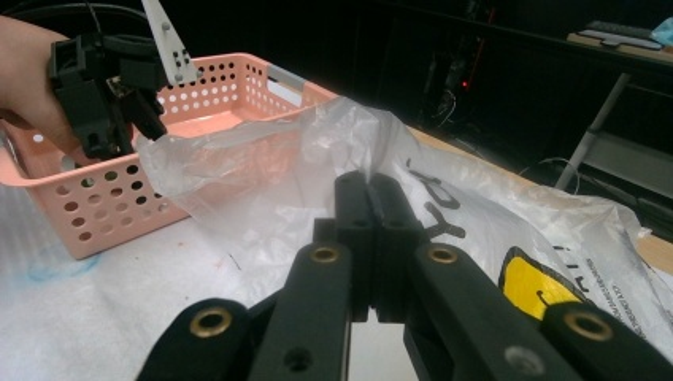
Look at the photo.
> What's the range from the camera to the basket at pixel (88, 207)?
~10.1 inches
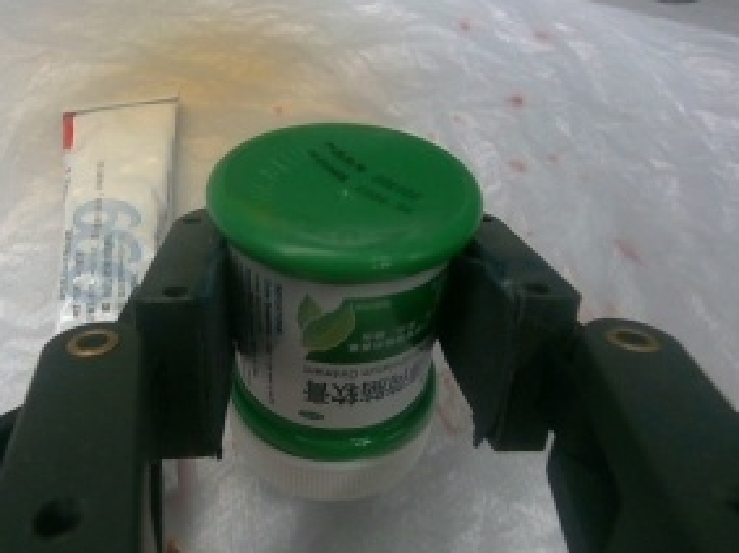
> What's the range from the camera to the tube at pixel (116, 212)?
~5.1 inches
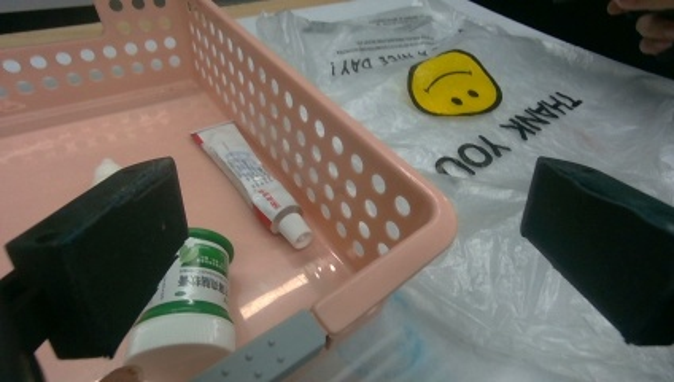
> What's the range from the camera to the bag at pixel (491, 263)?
~8.3 inches
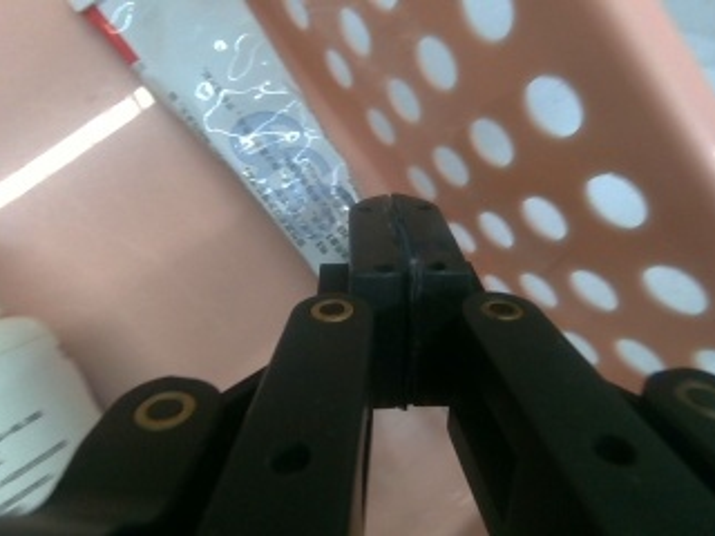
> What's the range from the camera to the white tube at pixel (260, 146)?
~4.2 inches
